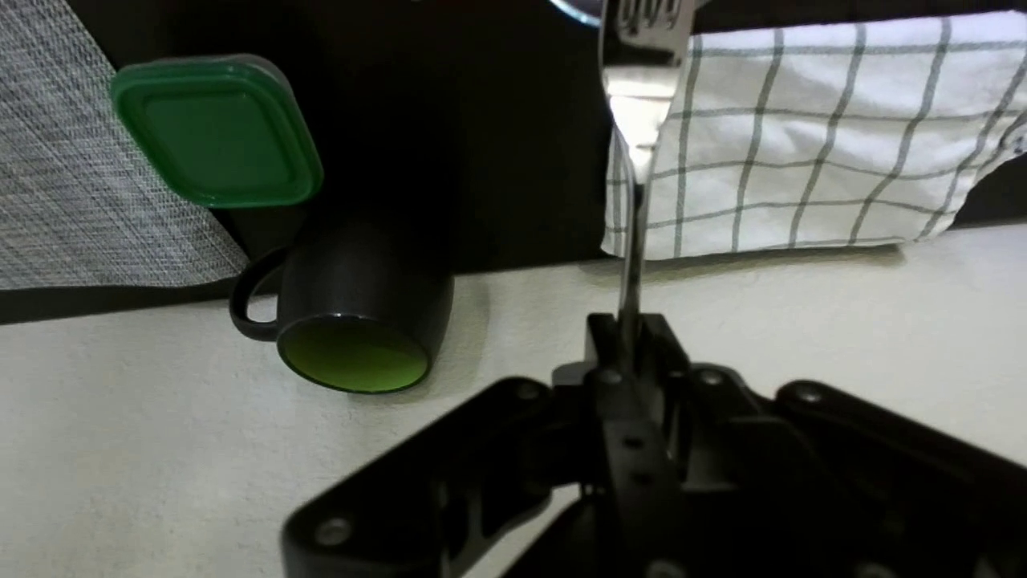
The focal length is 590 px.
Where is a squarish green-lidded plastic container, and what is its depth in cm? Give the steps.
Pixel: (217, 136)
Opposite edges: (132, 138), (307, 127)
Size in the image = sqrt((307 - 132)^2 + (138 - 127)^2) = 175 px
Actual size: about 9.0 cm
Depth = focal length * actual size / size in the image = 590 * 9.0 / 175 = 30.3 cm
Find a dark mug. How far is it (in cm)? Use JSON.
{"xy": [362, 281], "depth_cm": 32.0}
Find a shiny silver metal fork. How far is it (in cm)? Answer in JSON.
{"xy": [639, 144], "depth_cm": 16.3}
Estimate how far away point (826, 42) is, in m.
0.288
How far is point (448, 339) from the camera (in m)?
0.426
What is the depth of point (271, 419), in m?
0.410
